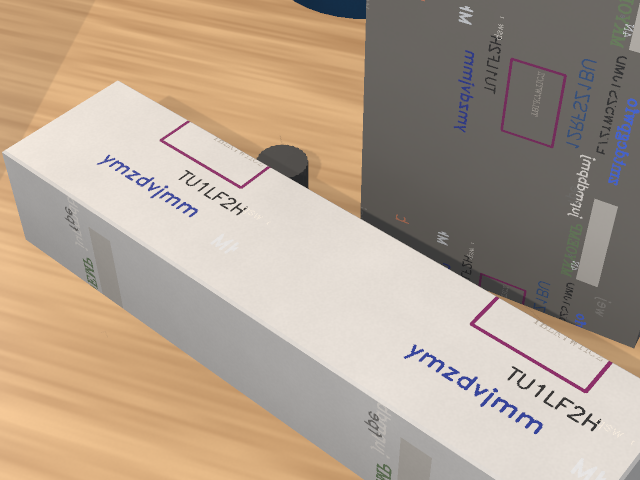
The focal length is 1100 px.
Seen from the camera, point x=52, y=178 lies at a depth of 323mm.
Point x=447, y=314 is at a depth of 284mm.
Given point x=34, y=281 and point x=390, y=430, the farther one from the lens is point x=34, y=281.
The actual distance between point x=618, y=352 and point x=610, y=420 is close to 68mm.
